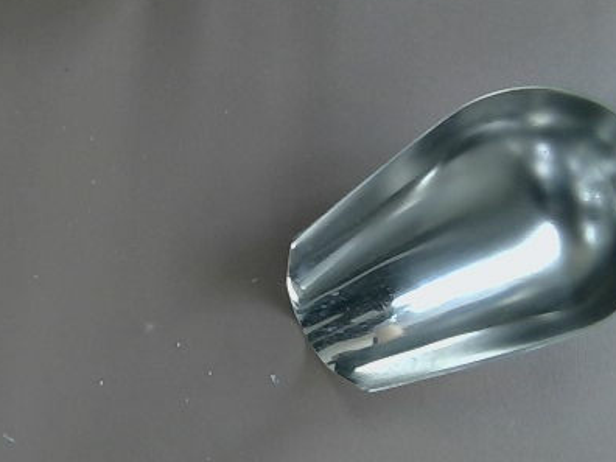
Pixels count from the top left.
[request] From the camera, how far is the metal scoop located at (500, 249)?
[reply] ~0.285 metres
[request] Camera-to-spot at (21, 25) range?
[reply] ~0.334 metres
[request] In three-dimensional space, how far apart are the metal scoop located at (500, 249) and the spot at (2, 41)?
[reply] ~0.242 metres
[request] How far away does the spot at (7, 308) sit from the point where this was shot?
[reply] ~0.312 metres
